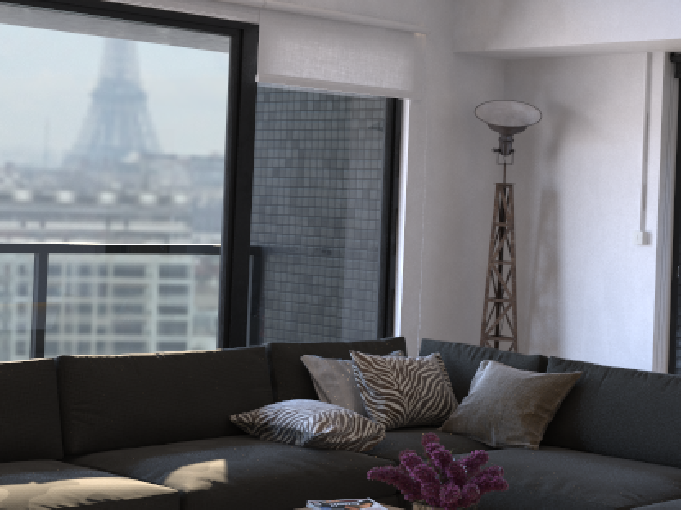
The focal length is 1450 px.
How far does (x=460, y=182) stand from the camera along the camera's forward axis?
726cm

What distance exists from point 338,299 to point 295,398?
1041 millimetres

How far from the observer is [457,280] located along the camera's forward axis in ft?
23.9

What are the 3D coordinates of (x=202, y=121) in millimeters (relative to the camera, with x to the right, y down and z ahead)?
(-592, -575, 6262)

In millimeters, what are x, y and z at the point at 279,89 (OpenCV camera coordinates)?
(-275, -749, 6537)

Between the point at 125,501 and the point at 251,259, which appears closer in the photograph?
the point at 125,501

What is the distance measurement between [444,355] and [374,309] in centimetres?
87

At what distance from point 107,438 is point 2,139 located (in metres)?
1.25

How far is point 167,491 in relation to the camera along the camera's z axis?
465cm

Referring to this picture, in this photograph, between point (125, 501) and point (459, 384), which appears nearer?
point (125, 501)

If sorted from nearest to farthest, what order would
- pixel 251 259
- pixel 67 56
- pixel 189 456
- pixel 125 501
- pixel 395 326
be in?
pixel 125 501 → pixel 189 456 → pixel 67 56 → pixel 251 259 → pixel 395 326

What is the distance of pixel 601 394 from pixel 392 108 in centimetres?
205

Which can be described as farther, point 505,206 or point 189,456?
point 505,206

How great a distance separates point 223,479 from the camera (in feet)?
15.9

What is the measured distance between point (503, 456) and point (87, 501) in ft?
5.18

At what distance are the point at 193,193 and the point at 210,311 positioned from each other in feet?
1.70

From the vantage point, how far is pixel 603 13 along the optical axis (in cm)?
648

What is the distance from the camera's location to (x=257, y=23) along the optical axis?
637 cm

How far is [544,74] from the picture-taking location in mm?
7246

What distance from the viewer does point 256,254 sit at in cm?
651

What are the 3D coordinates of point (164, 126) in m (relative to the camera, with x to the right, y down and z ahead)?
(-0.74, -0.54, 6.13)

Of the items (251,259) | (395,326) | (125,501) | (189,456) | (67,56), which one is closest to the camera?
(125,501)

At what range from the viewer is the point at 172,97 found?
6.15m
